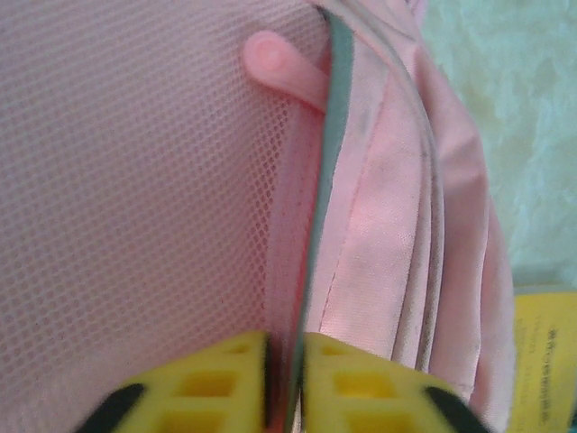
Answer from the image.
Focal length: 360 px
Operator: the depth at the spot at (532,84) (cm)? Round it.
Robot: 27 centimeters
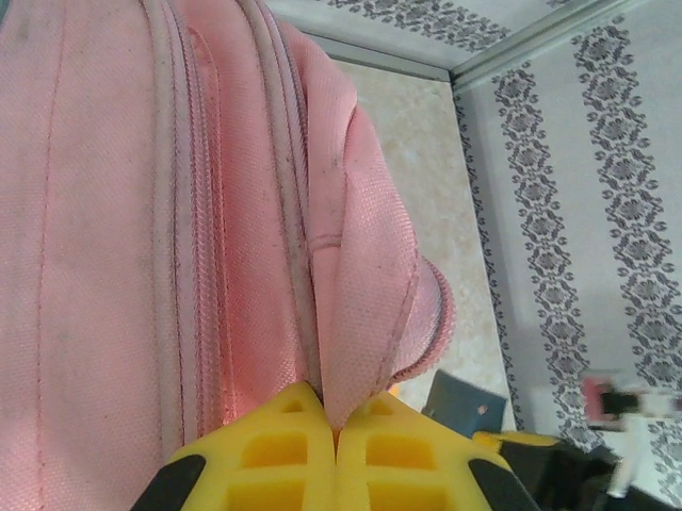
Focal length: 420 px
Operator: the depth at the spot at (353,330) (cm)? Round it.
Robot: 8 centimeters
